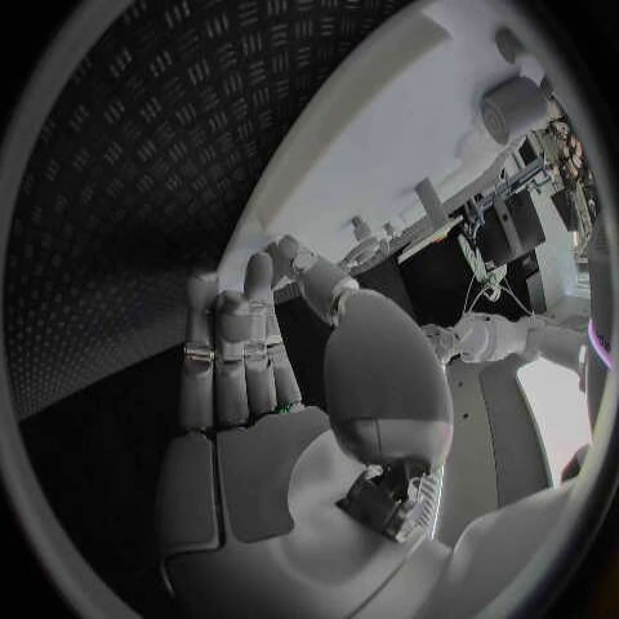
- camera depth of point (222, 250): 10.4 cm
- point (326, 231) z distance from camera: 11.5 cm
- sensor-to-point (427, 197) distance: 11.0 cm
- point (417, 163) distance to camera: 8.2 cm
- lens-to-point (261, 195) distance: 7.2 cm
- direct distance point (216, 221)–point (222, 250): 2.6 cm
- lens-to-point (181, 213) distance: 6.2 cm
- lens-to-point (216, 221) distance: 8.0 cm
